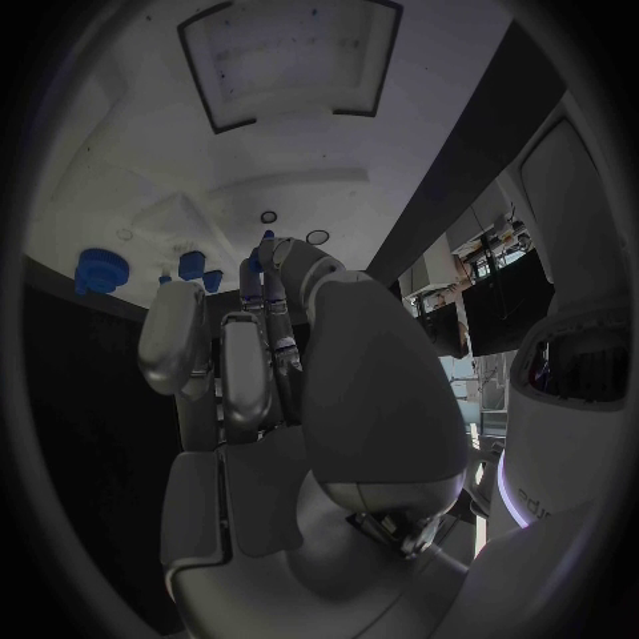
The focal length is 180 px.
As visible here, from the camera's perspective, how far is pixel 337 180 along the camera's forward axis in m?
0.10

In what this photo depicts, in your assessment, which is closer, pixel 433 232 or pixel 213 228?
pixel 213 228

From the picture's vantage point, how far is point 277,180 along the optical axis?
0.10 metres

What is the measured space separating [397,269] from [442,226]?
115 millimetres

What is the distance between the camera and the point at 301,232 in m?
0.15

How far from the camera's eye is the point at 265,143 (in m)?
0.08

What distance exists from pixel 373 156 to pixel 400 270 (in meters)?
0.23

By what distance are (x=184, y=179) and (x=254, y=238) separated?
0.07m

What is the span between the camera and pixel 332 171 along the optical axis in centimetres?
10.1

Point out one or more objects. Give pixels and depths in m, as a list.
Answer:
- board [200,173]: 0.080 m

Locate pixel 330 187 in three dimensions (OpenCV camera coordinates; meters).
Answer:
(0.010, -0.070, 0.107)

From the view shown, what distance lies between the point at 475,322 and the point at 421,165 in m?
1.12

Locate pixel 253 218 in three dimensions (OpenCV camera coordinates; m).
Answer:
(-0.046, -0.060, 0.122)

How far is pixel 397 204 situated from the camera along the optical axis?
13.6 centimetres

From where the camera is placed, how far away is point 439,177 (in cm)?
10.8

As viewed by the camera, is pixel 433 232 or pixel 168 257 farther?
pixel 433 232

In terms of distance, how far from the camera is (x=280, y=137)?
77 millimetres

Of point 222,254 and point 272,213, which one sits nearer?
point 272,213
